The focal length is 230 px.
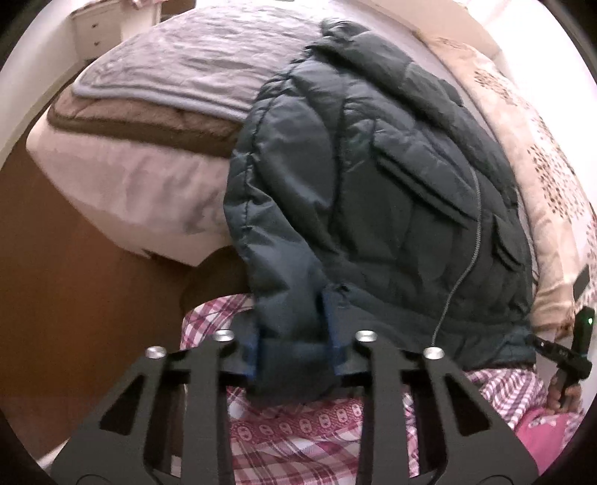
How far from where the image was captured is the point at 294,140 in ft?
0.450

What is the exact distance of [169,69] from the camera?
0.165m

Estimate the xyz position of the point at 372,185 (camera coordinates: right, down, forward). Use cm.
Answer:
(5.8, -3.9, 16.0)

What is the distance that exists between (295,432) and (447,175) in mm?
253

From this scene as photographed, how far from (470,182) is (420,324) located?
0.173 meters

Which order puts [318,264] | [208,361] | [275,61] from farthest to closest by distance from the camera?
1. [275,61]
2. [318,264]
3. [208,361]

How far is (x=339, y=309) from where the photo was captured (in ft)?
0.315

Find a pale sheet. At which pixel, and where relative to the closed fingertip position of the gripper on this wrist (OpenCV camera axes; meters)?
[123,187], offset (-0.165, -0.084, 0.039)

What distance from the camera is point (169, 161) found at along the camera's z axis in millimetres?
162

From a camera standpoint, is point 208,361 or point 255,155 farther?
point 255,155

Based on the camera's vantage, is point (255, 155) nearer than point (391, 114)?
Yes

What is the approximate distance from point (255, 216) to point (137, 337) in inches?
24.29

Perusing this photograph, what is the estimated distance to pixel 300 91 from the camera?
159 mm

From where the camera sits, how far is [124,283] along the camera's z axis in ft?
1.652

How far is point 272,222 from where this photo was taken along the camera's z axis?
11.4 centimetres

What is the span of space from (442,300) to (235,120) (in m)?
0.272

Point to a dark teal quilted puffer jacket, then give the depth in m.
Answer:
[373, 179], 0.160 m

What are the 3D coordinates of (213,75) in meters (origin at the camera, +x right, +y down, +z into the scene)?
(-0.082, -0.166, 0.178)

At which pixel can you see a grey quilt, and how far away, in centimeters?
[179, 71], 16.8 centimeters

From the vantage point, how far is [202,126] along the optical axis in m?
0.159
